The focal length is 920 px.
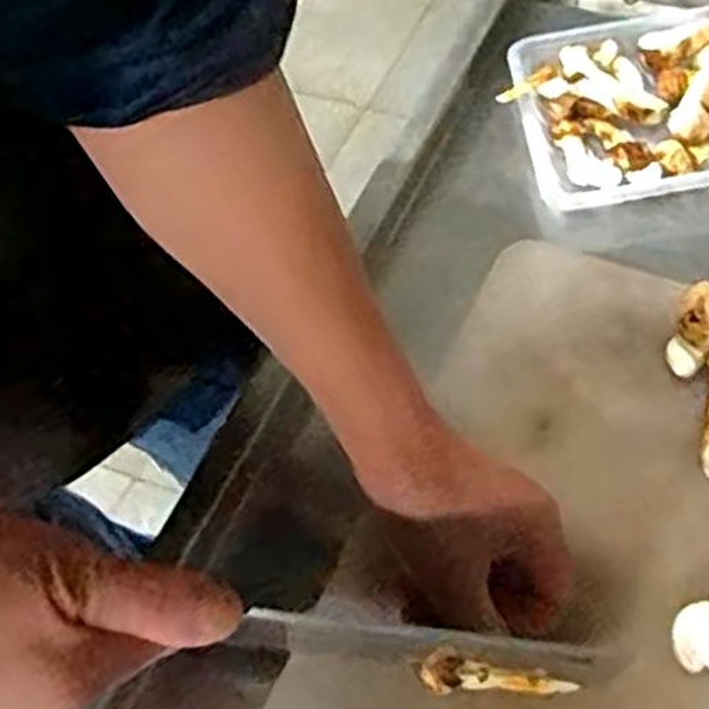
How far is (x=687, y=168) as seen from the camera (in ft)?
1.743

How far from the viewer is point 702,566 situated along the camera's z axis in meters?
0.423

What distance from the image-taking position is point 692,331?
433 millimetres

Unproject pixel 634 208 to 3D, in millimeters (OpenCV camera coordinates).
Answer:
(172, -90, 546)

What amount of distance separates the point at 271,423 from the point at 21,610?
8.41 inches

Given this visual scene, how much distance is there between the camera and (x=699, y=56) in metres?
0.560

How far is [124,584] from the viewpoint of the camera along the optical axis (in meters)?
0.315

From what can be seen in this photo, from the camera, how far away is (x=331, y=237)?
1.180ft

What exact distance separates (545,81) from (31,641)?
0.424 metres

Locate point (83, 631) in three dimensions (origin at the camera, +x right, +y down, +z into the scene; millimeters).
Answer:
(-83, 87, 312)

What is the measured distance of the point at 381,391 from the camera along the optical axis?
37.3cm

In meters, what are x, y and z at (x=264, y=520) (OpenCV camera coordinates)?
(-0.044, 0.085, 0.496)

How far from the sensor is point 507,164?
23.22 inches

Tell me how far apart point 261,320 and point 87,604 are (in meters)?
0.122

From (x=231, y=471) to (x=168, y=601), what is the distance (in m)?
0.175

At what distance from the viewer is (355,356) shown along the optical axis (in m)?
0.370
